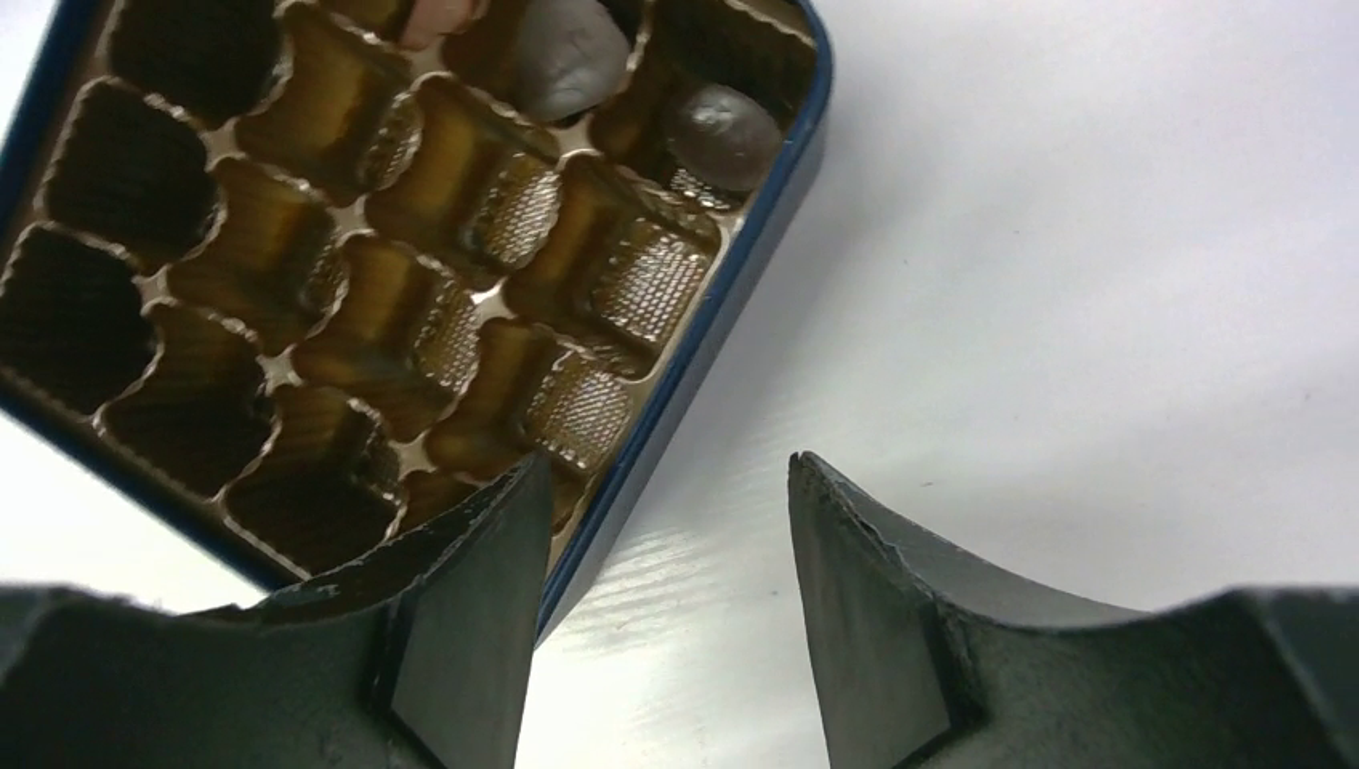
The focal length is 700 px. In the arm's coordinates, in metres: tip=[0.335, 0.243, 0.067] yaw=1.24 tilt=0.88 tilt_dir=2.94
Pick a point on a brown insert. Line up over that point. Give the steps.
Brown insert: at (266, 273)
Going straight down, the gripper lands at: (700, 438)
Error right in the image ≈ -0.130 m
Error up in the image ≈ 0.049 m
Image right, in the arm's axes = (cos(yaw), sin(yaw)) = (cos(1.24), sin(1.24)) = (0.325, 0.946)
Image up, in the arm's axes = (-sin(yaw), cos(yaw)) = (-0.946, 0.325)
Move = error right × image right + error up × image up = -0.130 × (0.325, 0.946) + 0.049 × (-0.946, 0.325) = (-0.089, -0.107) m
New position = tip + move = (0.335, 0.243) + (-0.089, -0.107) = (0.246, 0.136) m
Distance to move = √((-0.089)² + (-0.107)²) = 0.139 m
Already lined up (within 0.02 m)? 0.139 ≥ 0.02, so no
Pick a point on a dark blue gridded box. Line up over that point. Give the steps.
Dark blue gridded box: at (366, 287)
Going straight down, the gripper lands at: (700, 438)
Error right in the image ≈ -0.088 m
Error up in the image ≈ 0.043 m
Image right, in the arm's axes = (cos(yaw), sin(yaw)) = (cos(1.24), sin(1.24)) = (0.325, 0.946)
Image up, in the arm's axes = (-sin(yaw), cos(yaw)) = (-0.946, 0.325)
Move = error right × image right + error up × image up = -0.088 × (0.325, 0.946) + 0.043 × (-0.946, 0.325) = (-0.069, -0.069) m
New position = tip + move = (0.335, 0.243) + (-0.069, -0.069) = (0.266, 0.174) m
Distance to move = √((-0.069)² + (-0.069)²) = 0.098 m
Already lined up (within 0.02 m)? 0.098 ≥ 0.02, so no
